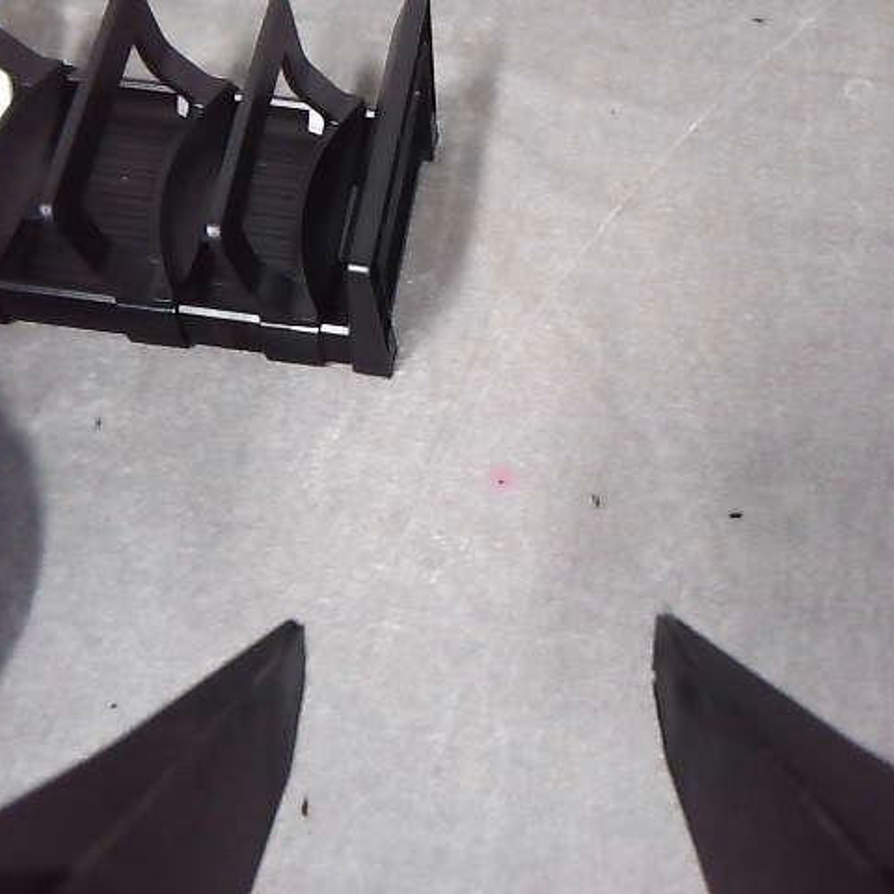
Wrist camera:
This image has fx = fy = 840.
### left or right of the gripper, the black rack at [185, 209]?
left

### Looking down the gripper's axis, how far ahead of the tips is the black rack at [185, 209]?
0.231m

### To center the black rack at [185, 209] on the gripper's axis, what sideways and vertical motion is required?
0.112m left, then 0.039m up

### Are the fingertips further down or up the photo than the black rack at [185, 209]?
down

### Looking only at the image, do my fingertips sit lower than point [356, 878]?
no

